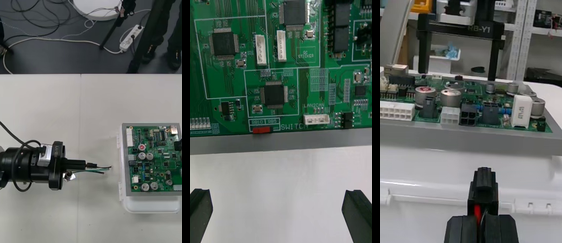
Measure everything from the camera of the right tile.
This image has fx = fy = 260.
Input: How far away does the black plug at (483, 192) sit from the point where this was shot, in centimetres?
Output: 12.3 centimetres
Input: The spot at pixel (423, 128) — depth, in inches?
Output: 8.0 inches
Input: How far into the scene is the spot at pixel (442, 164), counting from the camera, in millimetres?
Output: 219 millimetres
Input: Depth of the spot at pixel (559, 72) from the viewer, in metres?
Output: 3.166 metres
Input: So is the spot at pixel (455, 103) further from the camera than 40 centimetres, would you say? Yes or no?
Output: No
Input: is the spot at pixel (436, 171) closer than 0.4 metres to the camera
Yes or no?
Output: Yes
